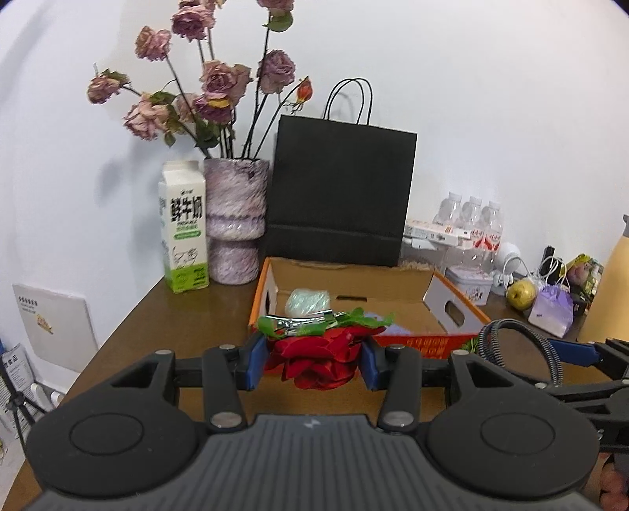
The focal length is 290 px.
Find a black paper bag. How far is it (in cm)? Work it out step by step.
Location: (339, 185)
Edge pixels: (330, 262), (347, 123)
Apparent span = sqrt((347 - 330)^2 + (262 - 123)^2) = 140 px
Physical span ≈ 25.9 cm
Depth = focal length * physical span / apparent span = 290 * 25.9 / 140 = 53.6 cm
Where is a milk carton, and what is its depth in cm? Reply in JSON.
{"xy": [182, 185], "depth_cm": 45.1}
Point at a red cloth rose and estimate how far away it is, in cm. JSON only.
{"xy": [322, 363], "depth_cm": 12.5}
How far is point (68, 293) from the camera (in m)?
0.680
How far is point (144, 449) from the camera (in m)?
0.043
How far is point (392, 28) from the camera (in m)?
0.494
